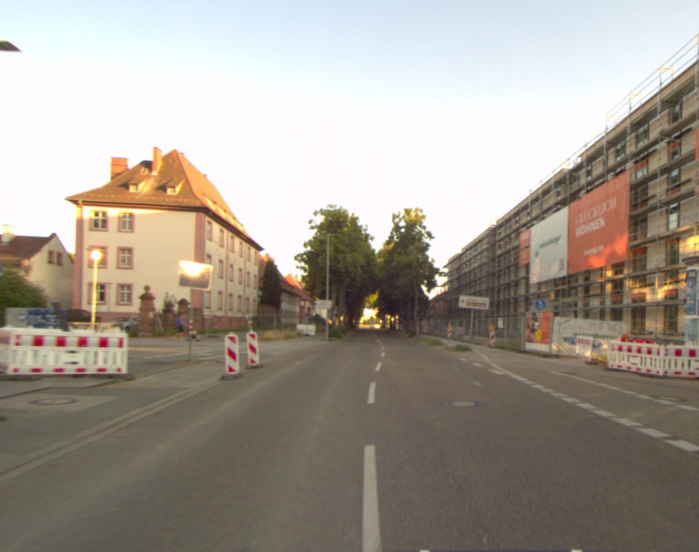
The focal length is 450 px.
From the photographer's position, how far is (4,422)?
774cm

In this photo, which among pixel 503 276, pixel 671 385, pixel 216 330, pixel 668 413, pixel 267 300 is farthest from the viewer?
pixel 267 300

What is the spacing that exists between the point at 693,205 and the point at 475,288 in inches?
2103

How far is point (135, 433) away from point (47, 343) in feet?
17.9

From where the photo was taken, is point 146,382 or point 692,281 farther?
point 692,281

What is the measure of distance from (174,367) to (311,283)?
122ft

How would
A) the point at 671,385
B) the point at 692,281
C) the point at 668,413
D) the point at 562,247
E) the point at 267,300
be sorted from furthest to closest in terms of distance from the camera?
the point at 267,300, the point at 562,247, the point at 692,281, the point at 671,385, the point at 668,413

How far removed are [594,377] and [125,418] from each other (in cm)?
1361

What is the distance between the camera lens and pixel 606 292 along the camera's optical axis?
3160 cm

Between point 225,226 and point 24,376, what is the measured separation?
41108 millimetres

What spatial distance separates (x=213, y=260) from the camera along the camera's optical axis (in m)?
47.7

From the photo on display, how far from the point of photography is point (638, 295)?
27425mm

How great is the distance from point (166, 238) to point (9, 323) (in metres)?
29.6

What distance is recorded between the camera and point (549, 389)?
10721 mm

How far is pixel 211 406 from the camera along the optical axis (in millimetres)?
9392

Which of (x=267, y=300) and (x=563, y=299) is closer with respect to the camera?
(x=563, y=299)

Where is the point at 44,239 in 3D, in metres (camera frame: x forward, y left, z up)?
(48.74, 27.94, 2.98)

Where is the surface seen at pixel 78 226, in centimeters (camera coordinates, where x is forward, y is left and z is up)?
(4555, 2329, 405)

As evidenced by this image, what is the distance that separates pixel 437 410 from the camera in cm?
832

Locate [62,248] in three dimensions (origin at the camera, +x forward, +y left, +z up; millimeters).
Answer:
(49842, 27000, 2303)

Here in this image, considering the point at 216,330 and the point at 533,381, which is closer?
the point at 533,381

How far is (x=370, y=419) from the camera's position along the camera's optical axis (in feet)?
24.6

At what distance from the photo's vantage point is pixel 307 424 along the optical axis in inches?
289
